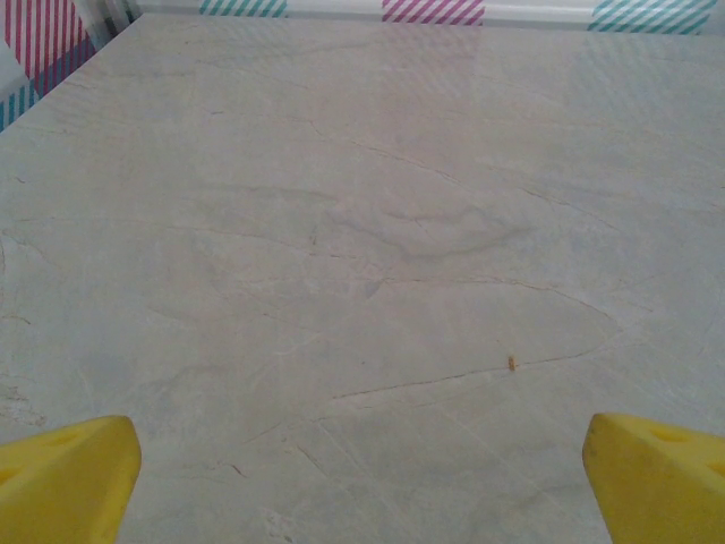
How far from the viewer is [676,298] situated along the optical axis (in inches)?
7.33

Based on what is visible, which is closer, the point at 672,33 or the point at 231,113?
the point at 231,113

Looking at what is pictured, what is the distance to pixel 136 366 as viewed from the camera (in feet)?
0.568

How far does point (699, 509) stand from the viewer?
64mm

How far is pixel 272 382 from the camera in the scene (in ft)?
0.549

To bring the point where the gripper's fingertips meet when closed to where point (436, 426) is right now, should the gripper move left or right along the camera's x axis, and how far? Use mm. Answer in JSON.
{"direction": "right", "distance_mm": 27}

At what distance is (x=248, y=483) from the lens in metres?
0.145

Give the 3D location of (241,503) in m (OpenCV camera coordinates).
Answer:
(-0.036, 0.073, 0.141)

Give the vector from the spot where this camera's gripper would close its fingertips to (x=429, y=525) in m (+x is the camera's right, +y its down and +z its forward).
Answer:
(0.022, 0.042, 0.043)

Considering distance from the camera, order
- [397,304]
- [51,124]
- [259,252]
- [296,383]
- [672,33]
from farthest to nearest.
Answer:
[672,33], [51,124], [259,252], [397,304], [296,383]

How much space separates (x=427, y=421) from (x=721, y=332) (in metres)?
0.125

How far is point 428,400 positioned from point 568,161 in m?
0.167

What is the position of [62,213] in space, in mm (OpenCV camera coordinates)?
(-154, -32, 232)

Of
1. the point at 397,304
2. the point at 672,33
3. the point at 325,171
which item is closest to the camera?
the point at 397,304

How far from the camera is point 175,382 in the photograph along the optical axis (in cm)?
16.8

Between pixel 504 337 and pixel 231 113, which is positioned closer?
pixel 504 337

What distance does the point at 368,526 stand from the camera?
0.445ft

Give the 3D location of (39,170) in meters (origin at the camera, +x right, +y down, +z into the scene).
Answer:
(-0.185, -0.060, 0.257)

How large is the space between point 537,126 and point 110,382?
265 millimetres

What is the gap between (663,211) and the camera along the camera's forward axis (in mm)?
221

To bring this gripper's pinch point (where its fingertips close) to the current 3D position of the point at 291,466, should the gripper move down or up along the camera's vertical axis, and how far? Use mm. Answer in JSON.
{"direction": "down", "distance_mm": 29}

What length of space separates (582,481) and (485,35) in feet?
1.105

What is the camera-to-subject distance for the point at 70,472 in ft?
0.241

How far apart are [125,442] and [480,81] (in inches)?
12.11

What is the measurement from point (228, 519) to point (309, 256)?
4.38 inches

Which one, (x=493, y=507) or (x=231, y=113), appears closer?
(x=493, y=507)

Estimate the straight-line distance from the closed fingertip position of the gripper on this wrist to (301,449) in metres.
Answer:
0.066
